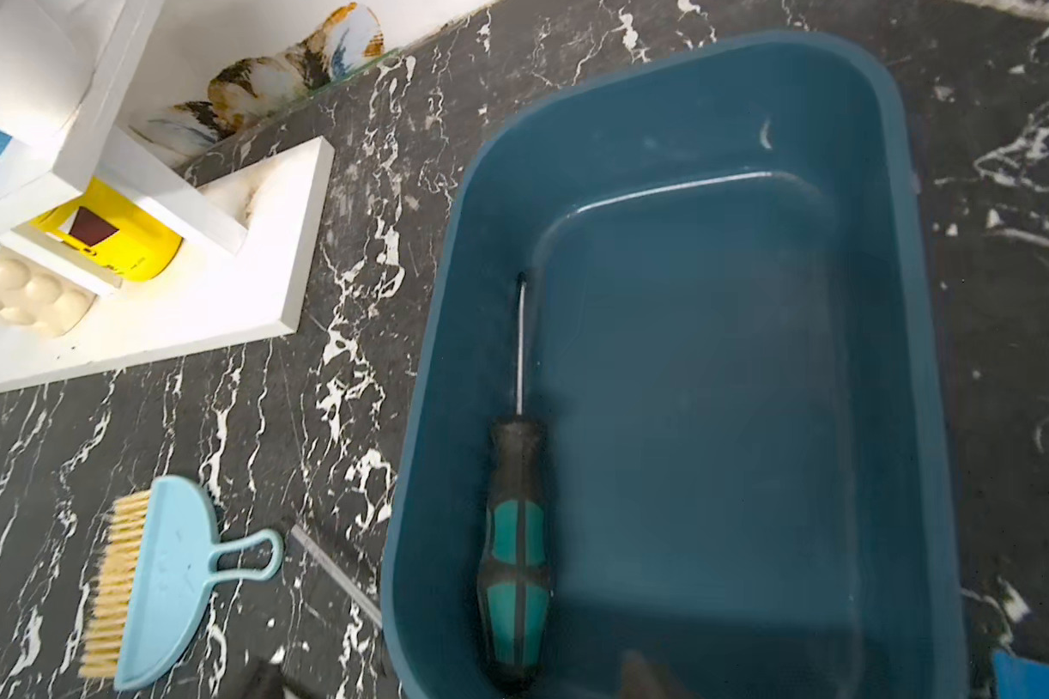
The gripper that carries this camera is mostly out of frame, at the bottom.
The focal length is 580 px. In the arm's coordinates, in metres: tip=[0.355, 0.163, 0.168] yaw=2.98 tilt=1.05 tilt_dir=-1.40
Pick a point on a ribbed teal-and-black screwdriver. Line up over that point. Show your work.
Ribbed teal-and-black screwdriver: at (514, 552)
Where the gripper would land: (658, 697)
Gap right in the image ≈ -0.041 m
Gap up in the image ≈ 0.046 m
Image right, in the arm's axes = (cos(yaw), sin(yaw)) = (cos(2.98), sin(2.98)) = (-0.987, 0.161)
Image up, in the arm's axes = (-sin(yaw), cos(yaw)) = (-0.161, -0.987)
Move = gap right · image right + gap up · image up = -0.041 · (-0.987, 0.161) + 0.046 · (-0.161, -0.987) = (0.033, -0.052) m
New position = tip + move = (0.355, 0.163) + (0.033, -0.052) = (0.388, 0.111) m
Distance to move = √(0.033² + (-0.052)²) = 0.062 m
Lined up before the move (within 0.02 m)? 0.062 ≥ 0.02, so no
